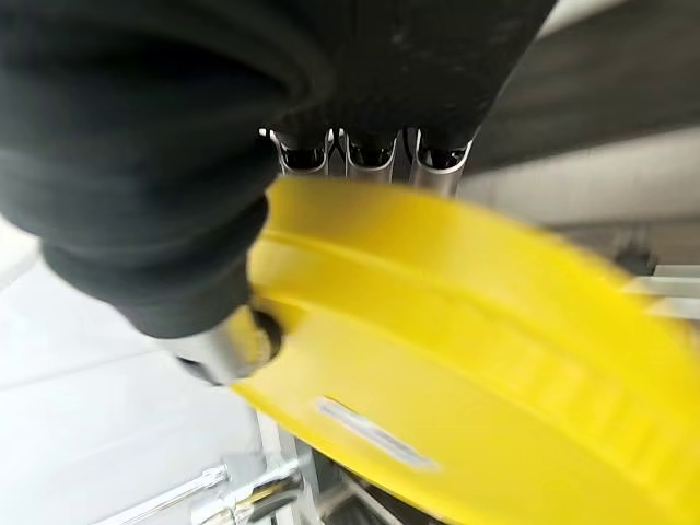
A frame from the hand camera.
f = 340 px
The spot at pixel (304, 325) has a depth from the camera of 111 mm.
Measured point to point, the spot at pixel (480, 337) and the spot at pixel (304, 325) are 56 mm apart.
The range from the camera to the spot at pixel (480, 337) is 71 mm.
